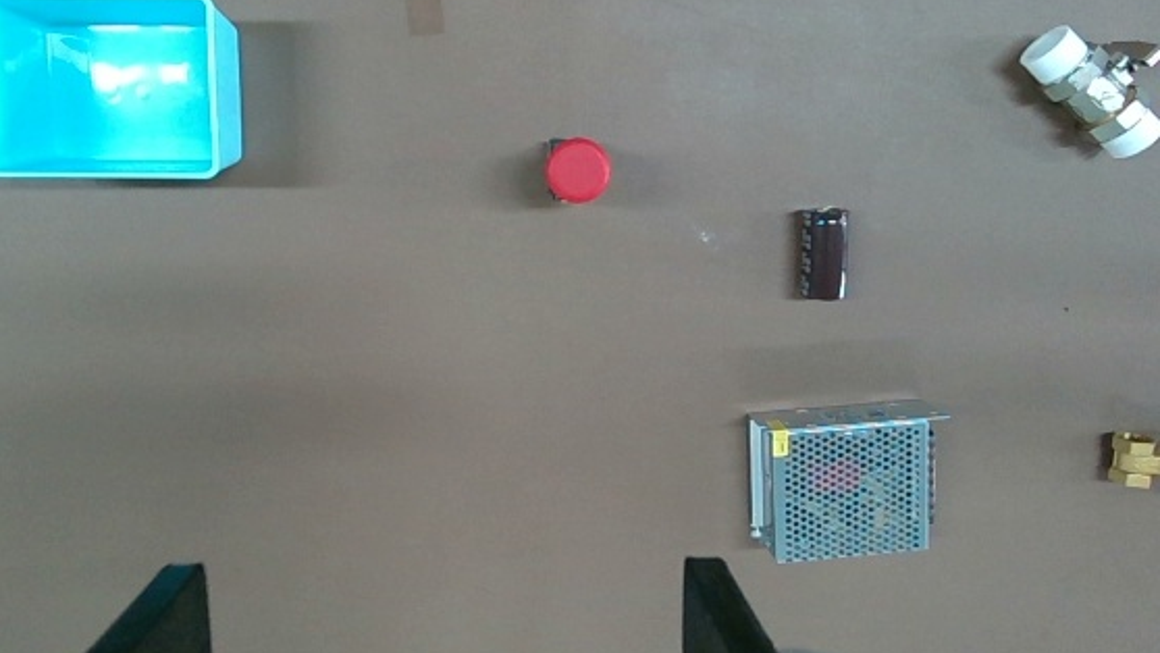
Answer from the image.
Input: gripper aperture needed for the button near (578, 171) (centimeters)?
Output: 4.1 centimeters
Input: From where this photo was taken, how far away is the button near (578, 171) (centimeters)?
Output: 47.8 centimeters
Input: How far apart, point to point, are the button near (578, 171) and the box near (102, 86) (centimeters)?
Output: 32.7 centimeters
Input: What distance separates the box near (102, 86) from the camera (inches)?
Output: 21.2 inches
